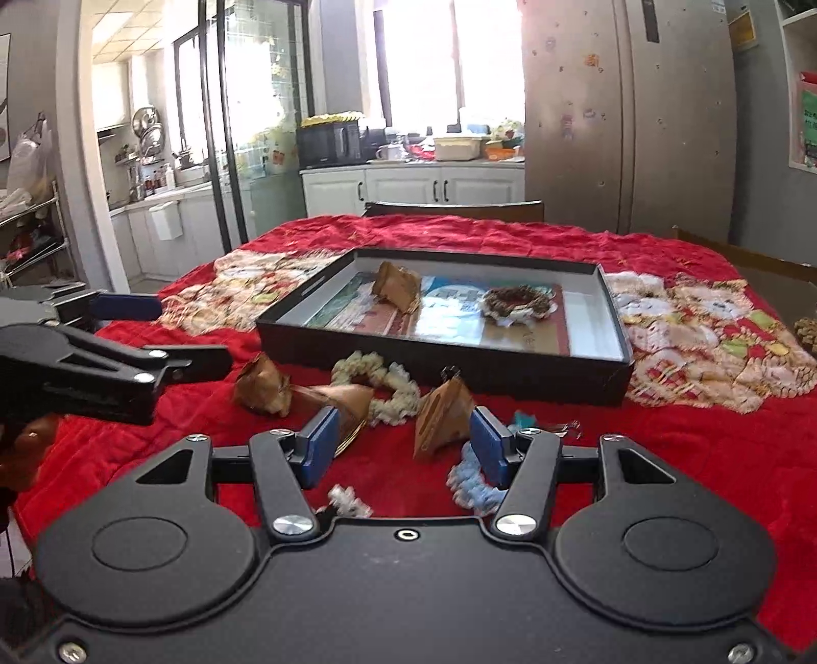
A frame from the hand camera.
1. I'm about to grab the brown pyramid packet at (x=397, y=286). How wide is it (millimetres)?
54 millimetres.
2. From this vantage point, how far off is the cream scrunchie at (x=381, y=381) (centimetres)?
29.3 centimetres.
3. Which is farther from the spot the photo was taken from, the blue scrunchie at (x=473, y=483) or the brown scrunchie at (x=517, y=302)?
The brown scrunchie.
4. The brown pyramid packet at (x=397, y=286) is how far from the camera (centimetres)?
40.4 centimetres.
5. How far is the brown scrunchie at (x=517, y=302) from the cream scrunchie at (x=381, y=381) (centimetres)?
17.8 centimetres.
